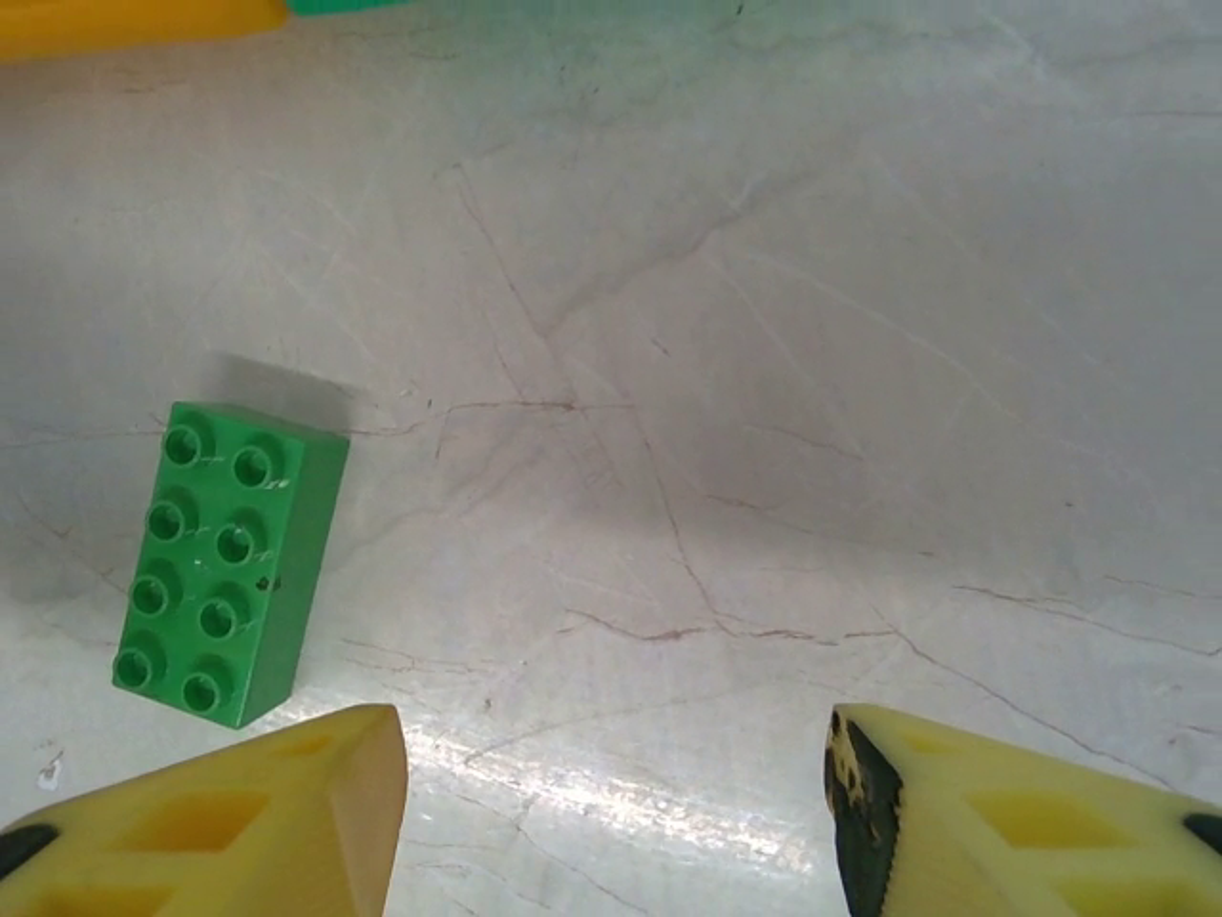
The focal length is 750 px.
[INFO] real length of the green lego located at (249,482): 6.3 centimeters
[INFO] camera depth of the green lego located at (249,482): 15.1 centimeters
